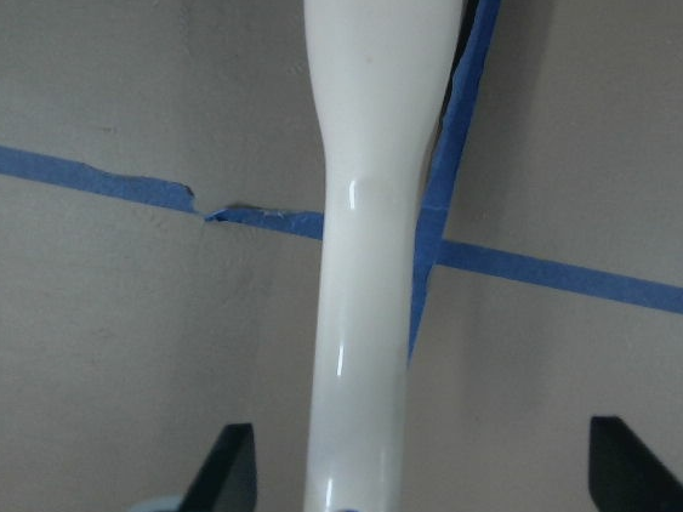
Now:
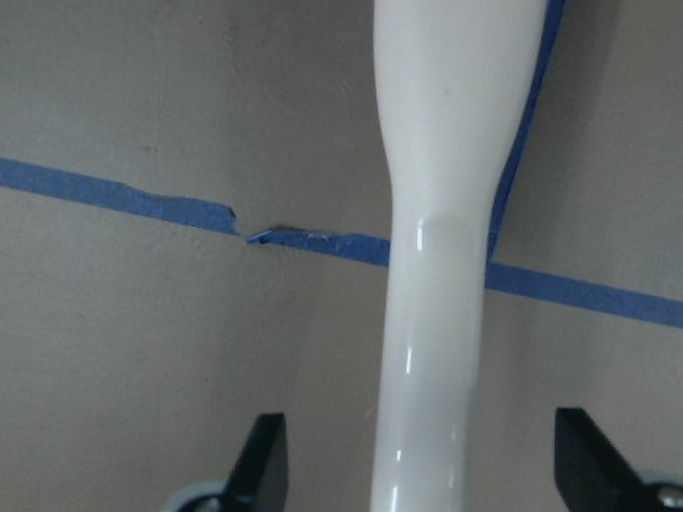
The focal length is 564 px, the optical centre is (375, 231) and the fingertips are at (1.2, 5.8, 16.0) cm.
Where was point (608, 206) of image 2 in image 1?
[553, 183]
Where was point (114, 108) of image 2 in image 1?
[75, 90]
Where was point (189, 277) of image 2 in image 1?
[150, 255]
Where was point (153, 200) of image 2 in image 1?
[114, 180]
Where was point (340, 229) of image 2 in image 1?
[294, 207]
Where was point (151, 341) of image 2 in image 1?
[114, 318]
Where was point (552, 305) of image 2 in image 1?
[503, 281]
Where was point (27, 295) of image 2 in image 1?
out of view
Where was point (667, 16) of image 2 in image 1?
out of view
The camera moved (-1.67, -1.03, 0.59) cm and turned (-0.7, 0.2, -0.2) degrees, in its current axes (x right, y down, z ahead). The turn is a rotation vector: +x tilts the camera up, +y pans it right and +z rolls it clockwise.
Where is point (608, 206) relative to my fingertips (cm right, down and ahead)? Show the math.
Match in image 1: (553, 183)
Lens distortion: small
Without the rotation = (553, 183) rotated by (0.7, -0.2, 0.2) degrees = (551, 177)
Shift in x = 551 - 608 = -57 px
Pixels from centre = 551 - 375 = 176 px
Depth = (focal length × move right - pixels from centre × move ahead) / shift = (564 × (-1.67) - 176 × 0.59) / (-57) = (-941.88 - 103.84) / (-57) = -1045.72 / (-57) = 18.3 cm
Right of the camera = (x - centre x) × depth / focal length = (608 - 375) × 18.3 / 564 = 7.6 cm
Down from the camera = (y - centre y) × depth / focal length = (206 - 231) × 18.3 / 564 = -0.8 cm
Offset = (right, down, depth) - fingertips = (7.6, -0.8, 18.3) - (1.2, 5.8, 16.0) = (6.4, -6.6, 2.3) cm
Between the fingers? no
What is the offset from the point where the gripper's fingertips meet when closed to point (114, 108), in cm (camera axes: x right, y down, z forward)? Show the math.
Match in image 1: (75, 90)
Lens distortion: small
Without the rotation = (75, 90) rotated by (0.7, -0.2, 0.2) degrees = (72, 81)
Shift in x = 72 - 114 = -42 px
Pixels from centre = 72 - 375 = -303 px
Depth = (focal length × move right - pixels from centre × move ahead) / shift = (564 × (-1.67) - (-303) × 0.59) / (-42) = (-941.88 - (-178.77)) / (-42) = -763.11 / (-42) = 18.2 cm
Right of the camera = (x - centre x) × depth / focal length = (114 - 375) × 18.2 / 564 = -8.4 cm
Down from the camera = (y - centre y) × depth / focal length = (108 - 231) × 18.2 / 564 = -4.0 cm
Offset = (right, down, depth) - fingertips = (-8.4, -4.0, 18.2) - (1.2, 5.8, 16.0) = (-9.6, -9.8, 2.2) cm
Between the fingers? no
